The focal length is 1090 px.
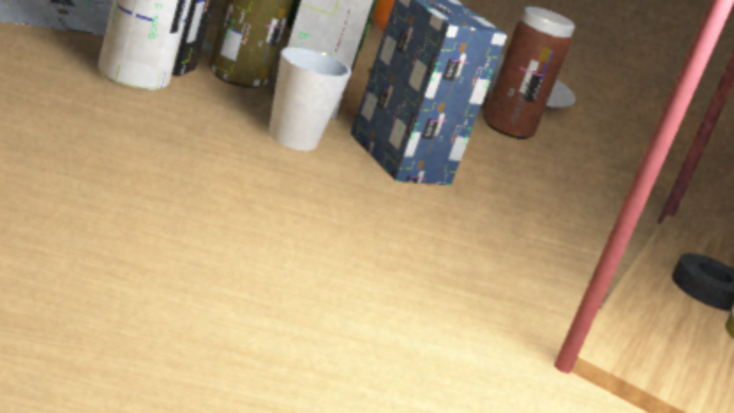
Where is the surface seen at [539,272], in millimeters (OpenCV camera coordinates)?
(149, 56, 946)

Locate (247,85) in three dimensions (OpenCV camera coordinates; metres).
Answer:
(-0.124, -0.126, 1.127)

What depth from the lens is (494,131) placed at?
125.9cm

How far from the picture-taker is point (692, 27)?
2.333 metres

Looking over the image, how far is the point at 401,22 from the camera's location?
1.032 m

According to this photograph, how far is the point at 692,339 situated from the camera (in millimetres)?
886

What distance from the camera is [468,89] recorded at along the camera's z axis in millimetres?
1011

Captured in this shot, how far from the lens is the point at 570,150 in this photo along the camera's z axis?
1.281m

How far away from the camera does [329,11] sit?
1081mm

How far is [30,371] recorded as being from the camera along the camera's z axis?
0.618 metres

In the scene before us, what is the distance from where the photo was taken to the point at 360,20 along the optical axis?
1.083m
